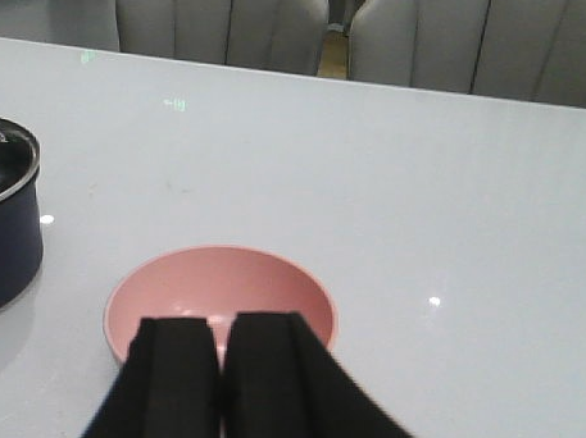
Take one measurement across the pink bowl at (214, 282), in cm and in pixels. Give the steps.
Actual size ≈ 13.5 cm
Opposite edges: (107, 305), (332, 299)
Apparent size = √((332 - 107)² + (305 - 299)²) = 225 px
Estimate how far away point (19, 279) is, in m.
0.463
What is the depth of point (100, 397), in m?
0.387
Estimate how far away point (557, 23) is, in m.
1.173
